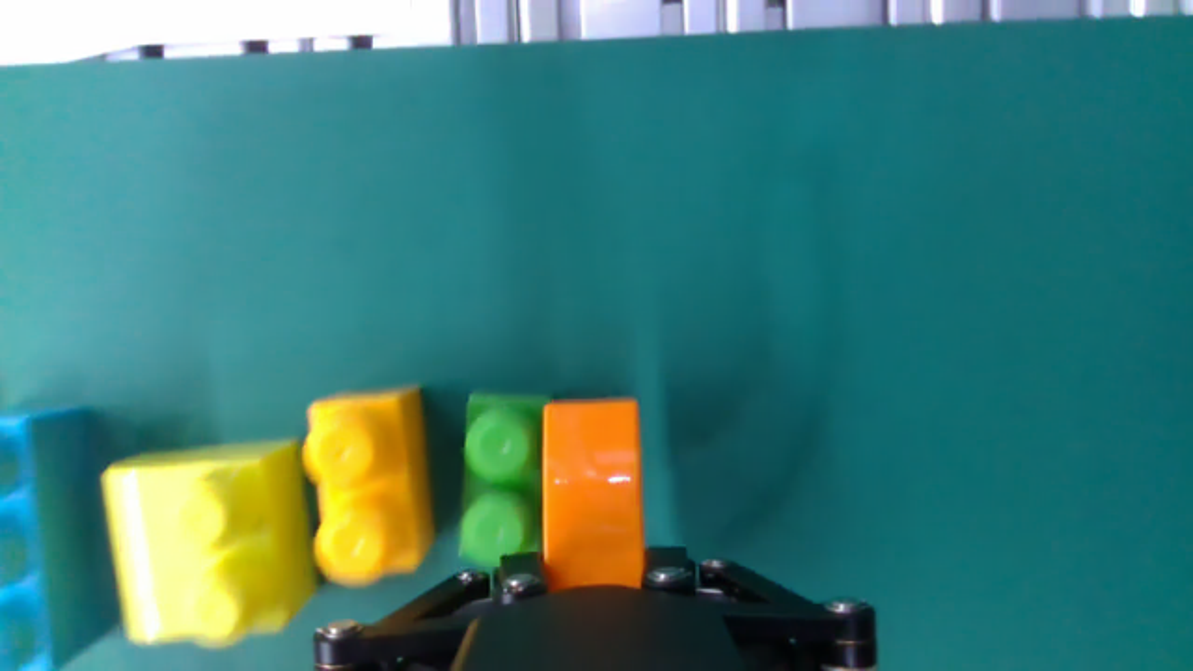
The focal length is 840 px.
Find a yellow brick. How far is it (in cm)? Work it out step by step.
Pixel: (366, 438)
Edge pixels: (358, 393), (378, 579)
Size in pixels = √((378 - 358)² + (579 - 393)²) = 187 px
Actual size ≈ 6.3 cm
Depth = focal length × actual size / size in pixels = 840 × 6.3 / 187 = 28.3 cm
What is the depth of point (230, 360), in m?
0.331
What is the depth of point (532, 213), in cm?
32.9
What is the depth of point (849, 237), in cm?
33.2
